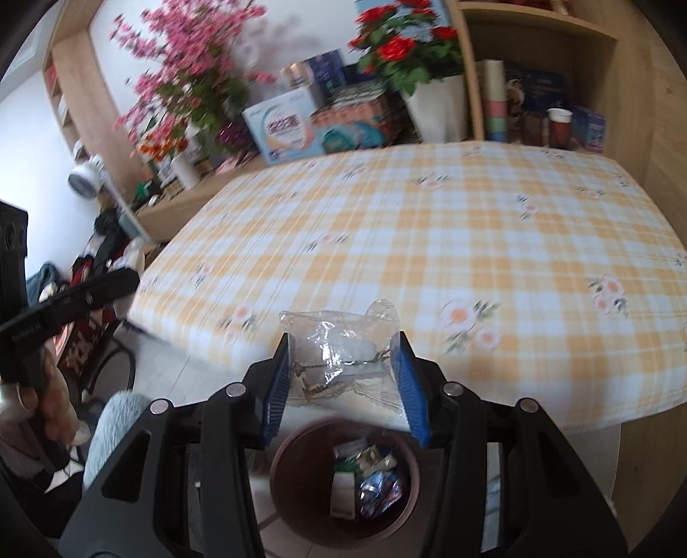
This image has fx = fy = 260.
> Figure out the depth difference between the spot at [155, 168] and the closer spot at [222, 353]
1.09 m
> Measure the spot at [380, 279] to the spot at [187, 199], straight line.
1.13 m
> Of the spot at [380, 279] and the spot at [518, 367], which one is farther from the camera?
the spot at [380, 279]
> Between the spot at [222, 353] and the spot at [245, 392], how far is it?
0.28 m
